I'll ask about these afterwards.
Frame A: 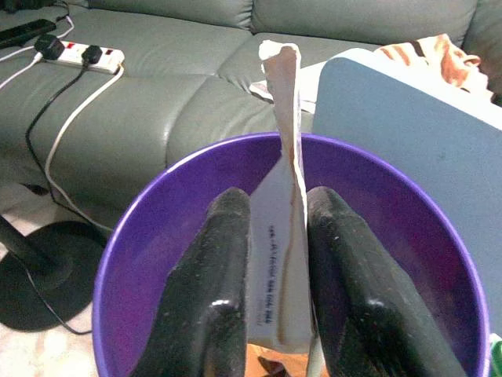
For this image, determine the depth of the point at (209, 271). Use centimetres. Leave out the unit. 6.2
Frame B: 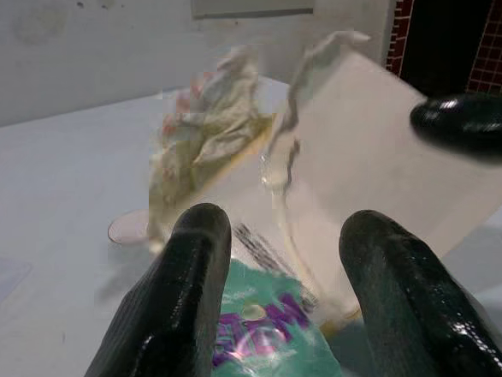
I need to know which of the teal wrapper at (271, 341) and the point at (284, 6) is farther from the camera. point at (284, 6)
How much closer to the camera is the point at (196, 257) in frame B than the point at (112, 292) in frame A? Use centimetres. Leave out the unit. 17.7
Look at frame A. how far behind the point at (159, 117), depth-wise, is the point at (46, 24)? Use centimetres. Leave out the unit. 24.3
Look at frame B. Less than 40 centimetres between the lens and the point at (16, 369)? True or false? true
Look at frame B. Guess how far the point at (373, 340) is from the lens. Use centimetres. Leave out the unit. 8.1
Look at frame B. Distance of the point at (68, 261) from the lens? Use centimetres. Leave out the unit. 25.7
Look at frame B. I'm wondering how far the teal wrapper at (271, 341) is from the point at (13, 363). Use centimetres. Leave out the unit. 14.2
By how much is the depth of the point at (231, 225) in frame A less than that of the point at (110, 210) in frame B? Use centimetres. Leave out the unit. 24.3
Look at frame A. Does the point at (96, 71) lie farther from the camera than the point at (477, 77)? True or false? true
